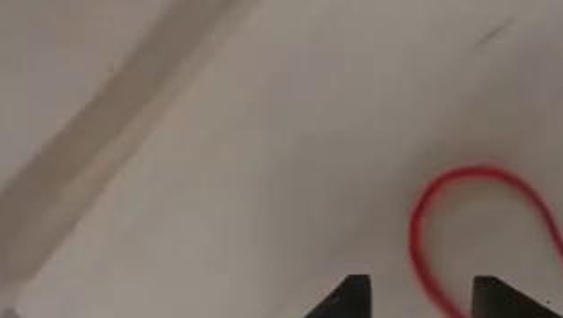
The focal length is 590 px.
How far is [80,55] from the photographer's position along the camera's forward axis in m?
0.13

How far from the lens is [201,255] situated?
0.13m

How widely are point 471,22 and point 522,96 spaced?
1.7 cm

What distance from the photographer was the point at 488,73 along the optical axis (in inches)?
4.28

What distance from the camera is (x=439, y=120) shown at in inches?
4.42

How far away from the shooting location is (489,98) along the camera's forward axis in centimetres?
10.9

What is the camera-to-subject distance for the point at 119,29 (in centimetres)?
13.1

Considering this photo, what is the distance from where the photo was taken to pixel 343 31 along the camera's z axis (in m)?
0.12

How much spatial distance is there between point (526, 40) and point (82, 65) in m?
0.09

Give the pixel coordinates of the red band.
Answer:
(562,295)

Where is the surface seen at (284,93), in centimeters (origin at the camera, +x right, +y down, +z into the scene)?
(0.1, -1.3, 12.1)

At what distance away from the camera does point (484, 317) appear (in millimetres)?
89

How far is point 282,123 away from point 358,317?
0.163 ft

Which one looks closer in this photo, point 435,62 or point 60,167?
point 435,62

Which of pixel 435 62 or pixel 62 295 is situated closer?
pixel 435 62

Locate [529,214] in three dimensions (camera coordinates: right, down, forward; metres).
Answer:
(0.048, 0.011, 0.108)

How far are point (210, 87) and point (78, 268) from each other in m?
0.05
